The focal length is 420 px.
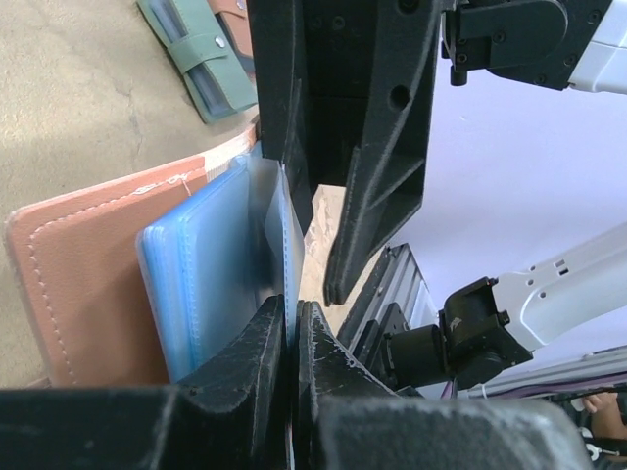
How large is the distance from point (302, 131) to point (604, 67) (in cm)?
19.1

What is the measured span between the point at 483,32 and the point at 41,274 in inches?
9.20

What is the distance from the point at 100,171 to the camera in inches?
9.38

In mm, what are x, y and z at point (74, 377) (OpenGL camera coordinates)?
(-56, -33, -98)

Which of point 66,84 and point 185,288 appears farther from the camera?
point 66,84

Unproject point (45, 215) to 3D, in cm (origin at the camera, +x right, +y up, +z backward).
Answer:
(-5.8, 0.4, -9.1)

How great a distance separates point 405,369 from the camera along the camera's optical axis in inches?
17.86

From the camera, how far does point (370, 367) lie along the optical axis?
17.04 inches

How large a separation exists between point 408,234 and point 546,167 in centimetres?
23.7

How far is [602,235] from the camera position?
14.43 inches

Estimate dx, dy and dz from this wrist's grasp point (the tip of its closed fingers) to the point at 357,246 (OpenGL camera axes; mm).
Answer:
(23, 21, -16)

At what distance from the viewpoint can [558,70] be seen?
24.3 cm

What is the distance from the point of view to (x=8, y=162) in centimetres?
19.4

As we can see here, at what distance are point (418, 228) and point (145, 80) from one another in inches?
21.15

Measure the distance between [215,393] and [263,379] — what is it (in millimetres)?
12

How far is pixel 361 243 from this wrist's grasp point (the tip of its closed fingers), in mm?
38

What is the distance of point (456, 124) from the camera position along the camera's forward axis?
65.7 cm

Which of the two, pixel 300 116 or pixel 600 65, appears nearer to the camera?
pixel 300 116

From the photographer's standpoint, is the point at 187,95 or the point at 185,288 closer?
the point at 185,288

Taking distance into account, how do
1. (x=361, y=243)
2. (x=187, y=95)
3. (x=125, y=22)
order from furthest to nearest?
(x=187, y=95)
(x=125, y=22)
(x=361, y=243)

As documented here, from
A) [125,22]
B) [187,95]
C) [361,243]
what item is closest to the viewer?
[361,243]

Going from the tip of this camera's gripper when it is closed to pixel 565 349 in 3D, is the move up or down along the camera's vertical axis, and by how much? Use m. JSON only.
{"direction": "down", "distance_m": 0.168}

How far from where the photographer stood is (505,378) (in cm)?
72.3

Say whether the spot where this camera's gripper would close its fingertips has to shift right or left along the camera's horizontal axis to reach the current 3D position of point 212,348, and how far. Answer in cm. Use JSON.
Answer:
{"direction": "left", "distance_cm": 1.9}

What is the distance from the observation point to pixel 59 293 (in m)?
0.094

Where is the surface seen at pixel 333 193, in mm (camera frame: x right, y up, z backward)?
(25, 53, -541)

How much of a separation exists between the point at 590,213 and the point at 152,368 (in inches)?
27.49
